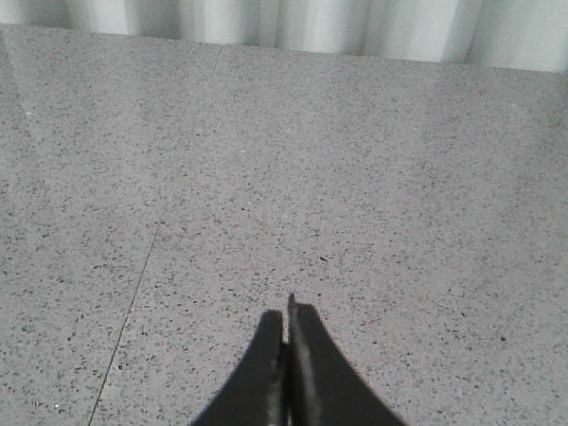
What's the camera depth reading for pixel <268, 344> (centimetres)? 9.5cm or so.
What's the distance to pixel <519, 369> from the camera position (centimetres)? 31.9cm, roughly.
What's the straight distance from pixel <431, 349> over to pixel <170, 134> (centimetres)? Best guess: 29.7cm.
